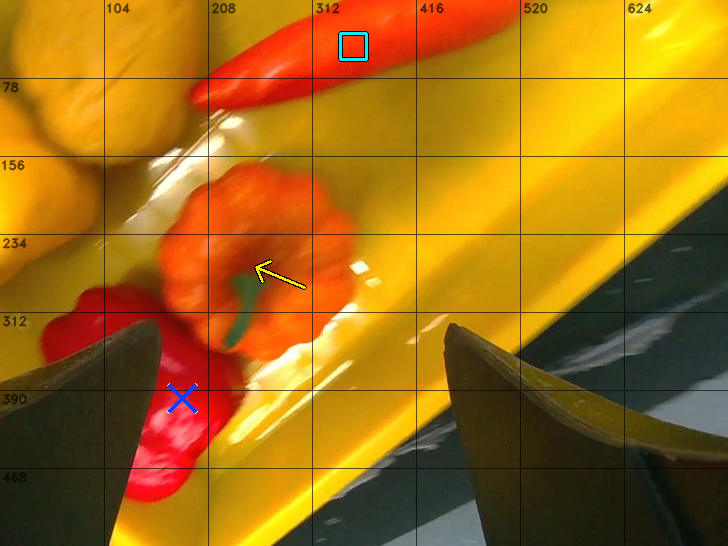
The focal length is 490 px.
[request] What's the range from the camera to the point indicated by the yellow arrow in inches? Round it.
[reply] Approximately 8 inches.
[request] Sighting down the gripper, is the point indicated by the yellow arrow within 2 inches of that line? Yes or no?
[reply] Yes.
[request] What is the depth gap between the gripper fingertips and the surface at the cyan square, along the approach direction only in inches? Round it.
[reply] Approximately 4 inches.
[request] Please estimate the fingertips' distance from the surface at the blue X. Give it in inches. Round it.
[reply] Approximately 3 inches.
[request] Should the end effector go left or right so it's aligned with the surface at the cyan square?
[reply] Right.
